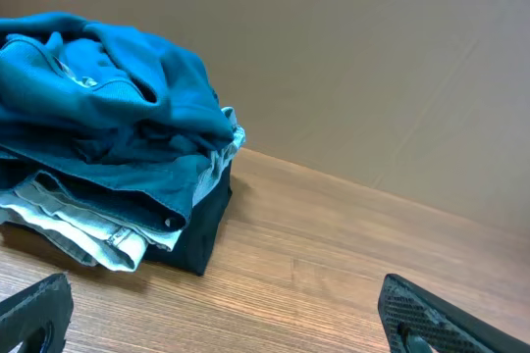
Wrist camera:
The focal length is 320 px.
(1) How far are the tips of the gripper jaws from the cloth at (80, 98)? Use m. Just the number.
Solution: 0.216
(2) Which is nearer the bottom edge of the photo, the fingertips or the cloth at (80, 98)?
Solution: the fingertips
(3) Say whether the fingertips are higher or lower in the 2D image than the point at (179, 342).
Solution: higher
